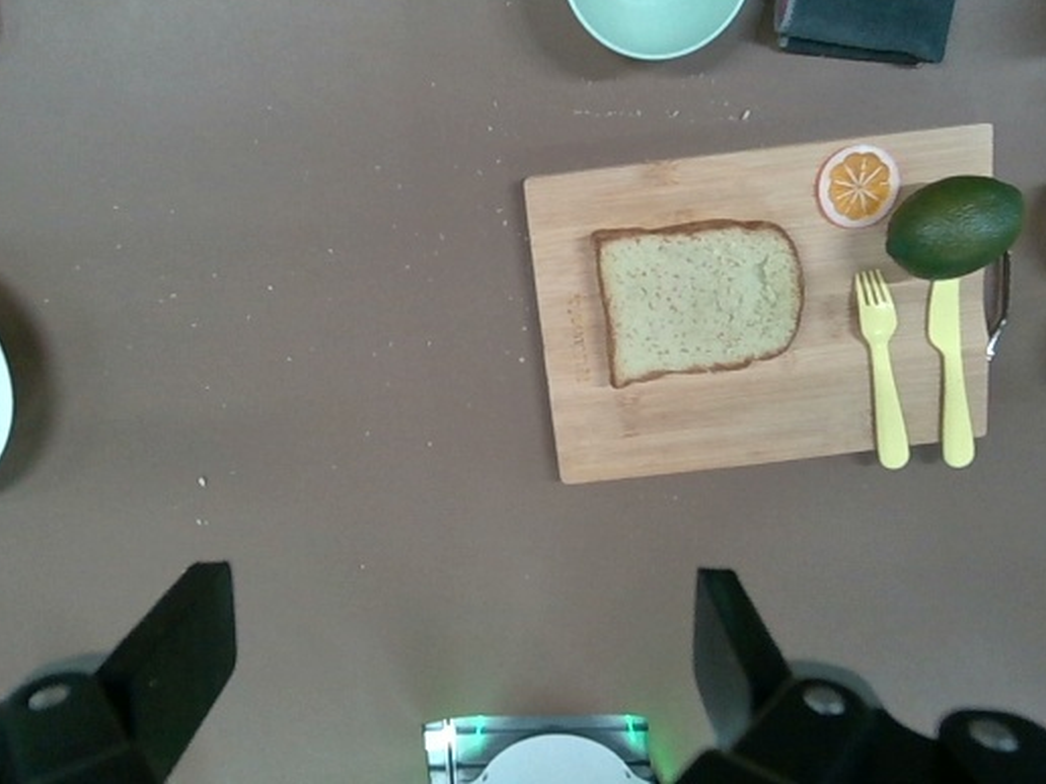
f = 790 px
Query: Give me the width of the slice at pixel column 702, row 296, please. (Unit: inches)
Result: About 5.4 in across.
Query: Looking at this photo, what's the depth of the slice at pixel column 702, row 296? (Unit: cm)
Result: Roughly 55.4 cm from the viewpoint.
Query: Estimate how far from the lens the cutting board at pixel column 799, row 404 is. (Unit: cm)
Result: Looks like 59.1 cm.
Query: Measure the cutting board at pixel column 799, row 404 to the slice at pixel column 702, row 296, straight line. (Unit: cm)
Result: Close to 12.1 cm.
